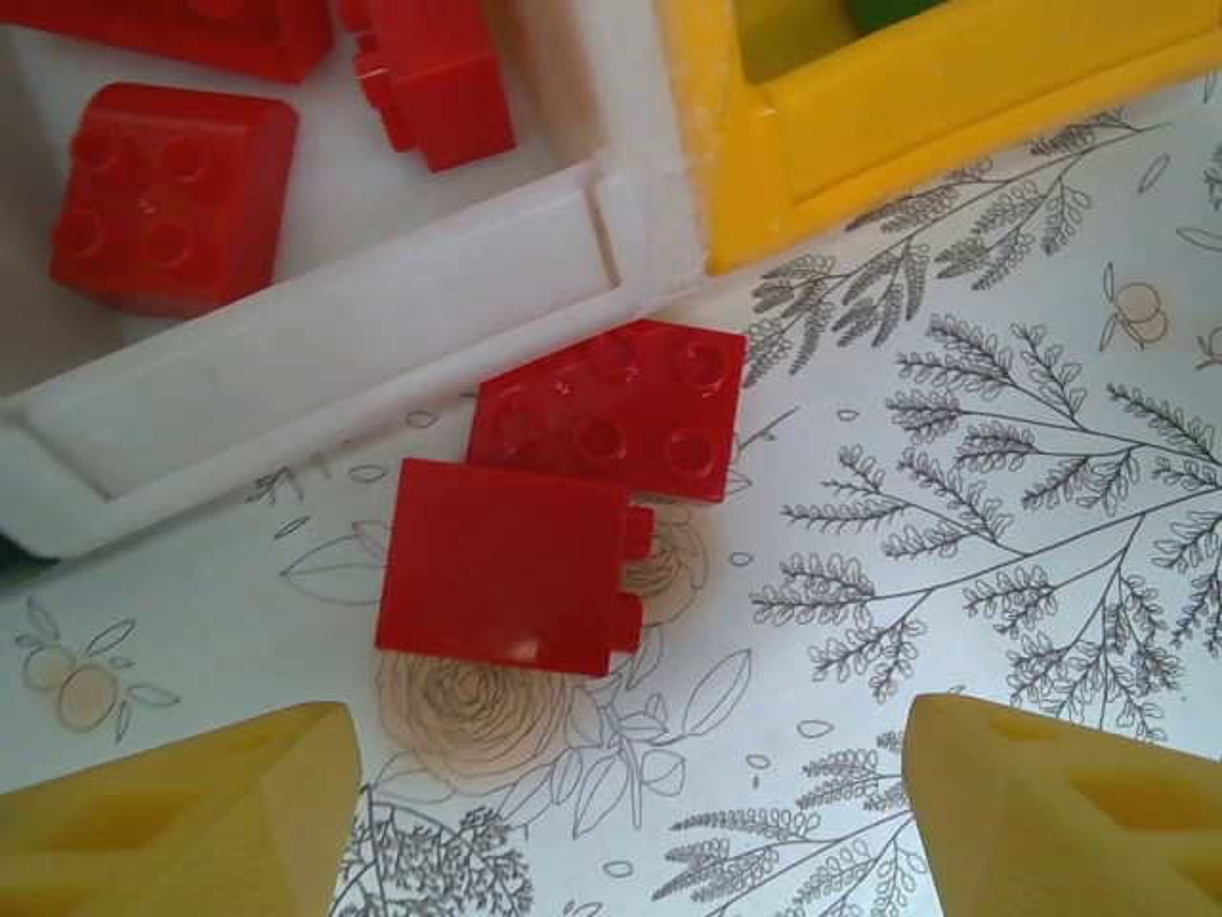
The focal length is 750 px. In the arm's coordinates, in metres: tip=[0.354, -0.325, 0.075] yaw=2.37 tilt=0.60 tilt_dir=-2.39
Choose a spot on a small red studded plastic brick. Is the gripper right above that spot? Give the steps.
Small red studded plastic brick: pixel (506, 558)
Spot straight below the gripper: (621, 672)
Offset right in the picture: about -0.019 m
Offset up in the picture: about 0.022 m
Picture right, in the arm's axes = (cos(yaw), sin(yaw)) = (cos(2.37), sin(2.37)) = (-0.717, 0.697)
Picture up, in the arm's axes = (-sin(yaw), cos(yaw)) = (-0.697, -0.717)
Move = offset right * picture right + offset up * picture up = -0.019 * (-0.717, 0.697) + 0.022 * (-0.697, -0.717) = (-0.002, -0.029) m
Target = tip + move = (0.354, -0.325) + (-0.002, -0.029) = (0.352, -0.354) m
Length of the move = sqrt((-0.002)^2 + (-0.029)^2) = 0.029 m
Lined up (within 0.02 m)? 0.029 >= 0.02, so no
